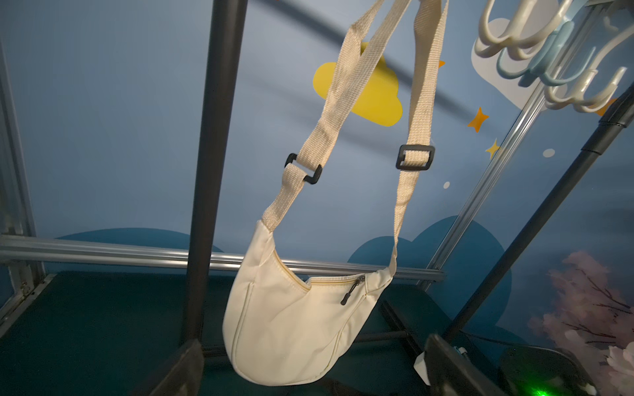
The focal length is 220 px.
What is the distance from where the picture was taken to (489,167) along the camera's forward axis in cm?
77.6

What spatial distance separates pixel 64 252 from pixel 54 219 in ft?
0.233

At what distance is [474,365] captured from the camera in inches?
26.07

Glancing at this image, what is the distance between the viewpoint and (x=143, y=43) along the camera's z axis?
1.148ft

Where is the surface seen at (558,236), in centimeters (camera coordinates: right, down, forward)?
(69.1, 5.7, 62.2)

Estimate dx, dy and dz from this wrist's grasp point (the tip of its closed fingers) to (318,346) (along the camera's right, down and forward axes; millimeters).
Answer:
(9, 134, 234)

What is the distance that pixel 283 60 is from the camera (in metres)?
0.425

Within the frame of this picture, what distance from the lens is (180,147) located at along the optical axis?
443 mm

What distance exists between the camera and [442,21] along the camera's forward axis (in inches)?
7.18

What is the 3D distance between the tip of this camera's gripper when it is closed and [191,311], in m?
0.224

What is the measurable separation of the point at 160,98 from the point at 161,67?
1.86 inches

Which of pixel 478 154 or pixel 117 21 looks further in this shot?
pixel 478 154

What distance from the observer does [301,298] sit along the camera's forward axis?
0.296 m

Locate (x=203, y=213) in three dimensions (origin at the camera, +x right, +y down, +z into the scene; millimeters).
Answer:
(-102, 0, 208)

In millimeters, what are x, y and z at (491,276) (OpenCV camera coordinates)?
(381, 125, 472)

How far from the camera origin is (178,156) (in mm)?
450

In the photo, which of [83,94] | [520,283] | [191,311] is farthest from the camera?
[520,283]

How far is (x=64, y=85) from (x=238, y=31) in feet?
1.292

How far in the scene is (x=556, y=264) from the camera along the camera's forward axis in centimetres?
61.7

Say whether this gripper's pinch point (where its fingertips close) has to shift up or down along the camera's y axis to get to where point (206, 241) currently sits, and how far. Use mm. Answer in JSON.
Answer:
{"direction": "up", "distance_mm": 25}

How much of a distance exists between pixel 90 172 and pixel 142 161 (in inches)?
3.51

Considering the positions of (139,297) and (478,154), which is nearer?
(139,297)

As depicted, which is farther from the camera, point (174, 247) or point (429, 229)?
point (429, 229)

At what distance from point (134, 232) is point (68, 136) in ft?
0.658

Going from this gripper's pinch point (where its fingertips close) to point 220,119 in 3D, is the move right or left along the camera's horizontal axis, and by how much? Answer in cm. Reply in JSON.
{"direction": "left", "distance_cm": 7.5}

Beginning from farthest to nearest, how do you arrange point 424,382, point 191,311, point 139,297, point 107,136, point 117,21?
1. point 424,382
2. point 139,297
3. point 107,136
4. point 117,21
5. point 191,311

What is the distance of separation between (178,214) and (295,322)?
373 millimetres
